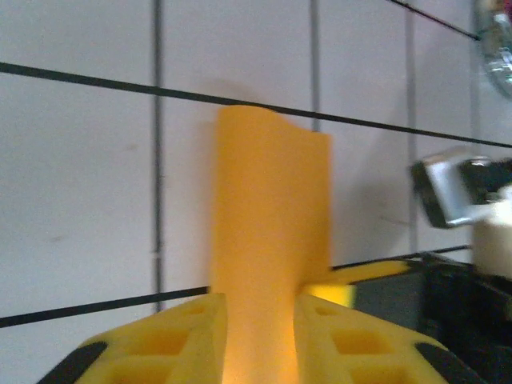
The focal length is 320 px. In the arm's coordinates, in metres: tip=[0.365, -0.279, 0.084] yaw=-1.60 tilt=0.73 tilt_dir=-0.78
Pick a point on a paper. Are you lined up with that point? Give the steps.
Paper: at (268, 201)
Where the gripper would land if lowered straight down: (179, 268)
Offset right in the picture ~ 0.051 m
Offset up in the picture ~ 0.035 m
Picture right, in the arm's axes = (cos(yaw), sin(yaw)) = (cos(-1.60), sin(-1.60)) = (-0.029, -1.000)
Picture up, in the arm's axes = (-sin(yaw), cos(yaw)) = (1.000, -0.029)
Move = offset right * picture right + offset up * picture up = 0.051 * (-0.029, -1.000) + 0.035 * (1.000, -0.029) = (0.034, -0.052) m
Target = tip + move = (0.365, -0.279) + (0.034, -0.052) = (0.399, -0.331) m
Length of the move = sqrt(0.034**2 + (-0.052)**2) = 0.062 m
Lined up (within 0.02 m)? 0.062 >= 0.02, so no
